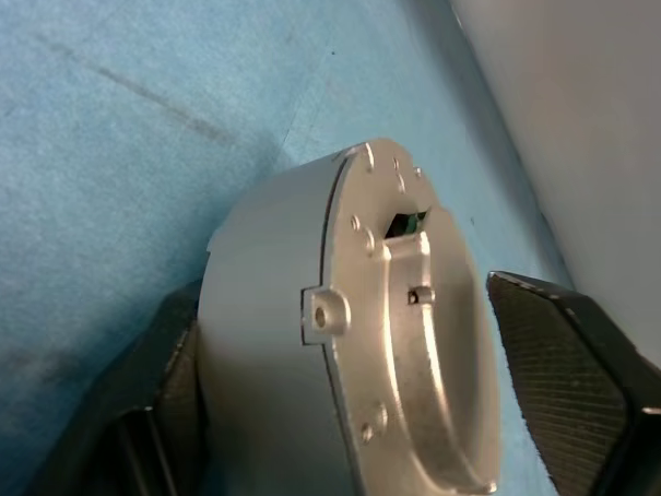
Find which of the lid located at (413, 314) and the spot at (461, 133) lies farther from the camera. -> The spot at (461, 133) sits farther back.
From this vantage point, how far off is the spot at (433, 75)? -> 265 millimetres, roughly.
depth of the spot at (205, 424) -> 75 millimetres.
